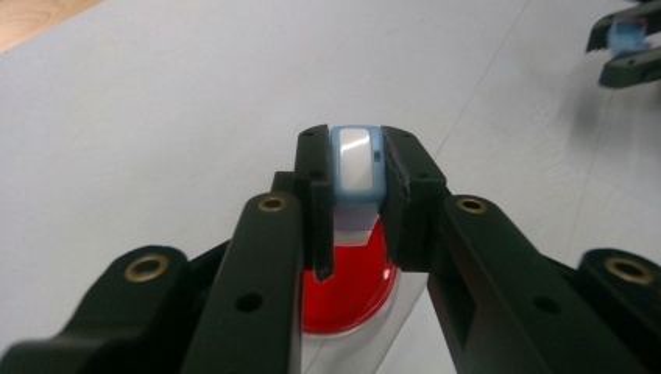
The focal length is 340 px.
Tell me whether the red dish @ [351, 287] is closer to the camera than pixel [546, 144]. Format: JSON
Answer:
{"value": true}
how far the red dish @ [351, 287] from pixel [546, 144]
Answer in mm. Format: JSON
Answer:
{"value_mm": 177}
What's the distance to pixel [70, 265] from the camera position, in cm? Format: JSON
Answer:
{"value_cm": 16.9}
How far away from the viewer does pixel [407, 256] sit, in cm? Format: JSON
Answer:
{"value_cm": 9.1}
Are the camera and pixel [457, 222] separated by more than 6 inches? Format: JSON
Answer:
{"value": false}
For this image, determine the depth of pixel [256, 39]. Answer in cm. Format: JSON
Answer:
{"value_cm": 26.5}
